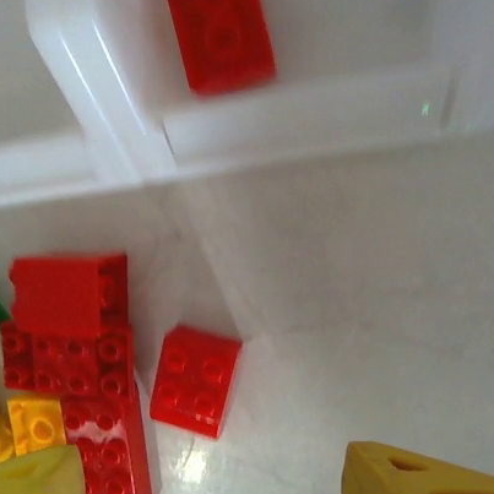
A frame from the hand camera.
Ranked by vertical place in the image, with rank 1 nearest the top edge, which of the red lego at (69, 293) or the red block at (218, 26) has the lower-numbered rank?
Answer:
the red block
Sorting by position in the frame with the highest in the image listed first, which of the red block at (218, 26) or the red lego at (69, 293) comes first?
Answer:
the red block
Mirror the photo across its vertical centre line. From the red block at (218, 26), which way is the red lego at (69, 293) now, left or right?
Answer:
right
Which way should a virtual pan shift the view, right or left, so that the red lego at (69, 293) drifts toward the centre?
Answer:
left
